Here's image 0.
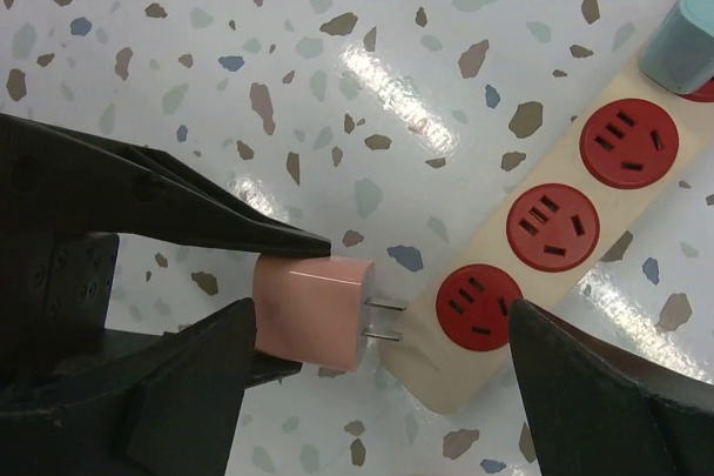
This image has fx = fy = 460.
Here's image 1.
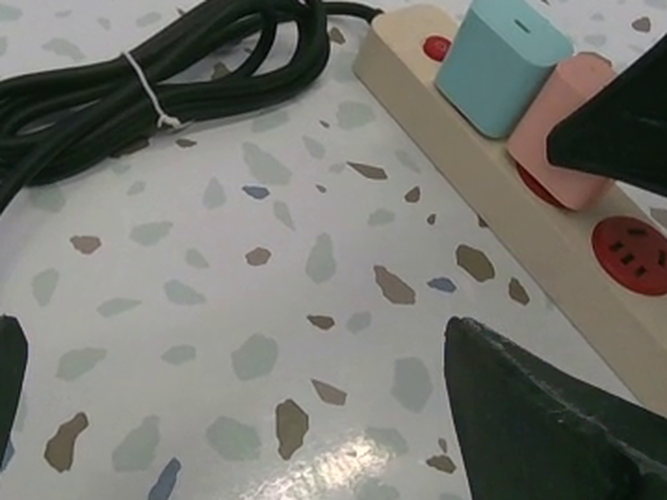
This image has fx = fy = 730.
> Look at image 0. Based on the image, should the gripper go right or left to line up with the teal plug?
Right.
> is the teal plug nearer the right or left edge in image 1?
Right.
